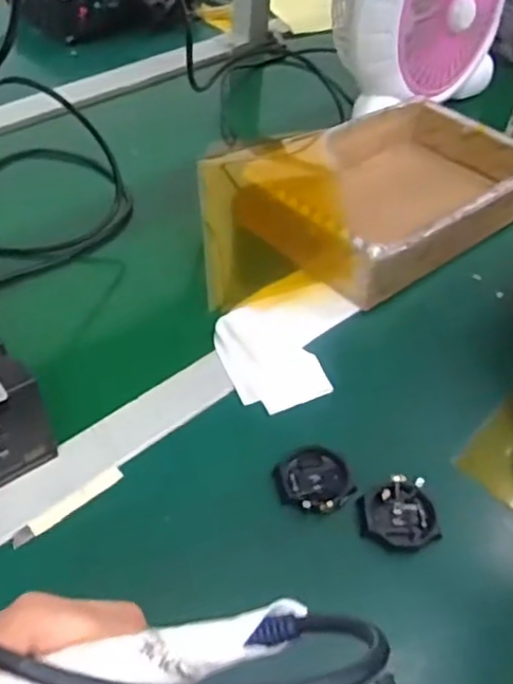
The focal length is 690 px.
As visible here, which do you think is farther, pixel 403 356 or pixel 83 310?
pixel 83 310

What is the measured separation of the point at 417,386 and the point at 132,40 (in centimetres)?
68.6

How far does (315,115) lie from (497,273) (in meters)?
0.446

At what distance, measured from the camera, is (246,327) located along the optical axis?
595 millimetres

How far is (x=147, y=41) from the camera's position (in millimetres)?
988

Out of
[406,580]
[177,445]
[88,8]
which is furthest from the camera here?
[88,8]

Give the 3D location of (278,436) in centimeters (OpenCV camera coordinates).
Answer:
(1.7, 7.2, 53.1)

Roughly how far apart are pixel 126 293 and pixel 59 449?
0.328 m

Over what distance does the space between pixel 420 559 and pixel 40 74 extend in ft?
2.748

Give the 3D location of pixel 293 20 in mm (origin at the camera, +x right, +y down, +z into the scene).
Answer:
(57, -486, 1052)

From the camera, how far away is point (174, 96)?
80.2cm

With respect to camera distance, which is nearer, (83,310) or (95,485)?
(95,485)

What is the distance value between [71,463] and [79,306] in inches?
11.80

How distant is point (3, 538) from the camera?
0.451m

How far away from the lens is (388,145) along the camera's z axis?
782 mm

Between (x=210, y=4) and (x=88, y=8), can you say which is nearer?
(x=88, y=8)

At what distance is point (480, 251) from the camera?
0.691 meters

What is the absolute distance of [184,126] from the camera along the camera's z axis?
2.693 feet

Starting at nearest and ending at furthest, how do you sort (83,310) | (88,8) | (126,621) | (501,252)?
(126,621)
(501,252)
(83,310)
(88,8)

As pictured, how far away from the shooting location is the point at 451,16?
0.800 metres

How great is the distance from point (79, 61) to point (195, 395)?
0.652m

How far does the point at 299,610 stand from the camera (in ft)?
0.751

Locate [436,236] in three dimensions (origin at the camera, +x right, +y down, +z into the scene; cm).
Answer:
(15.9, -9.3, 61.7)
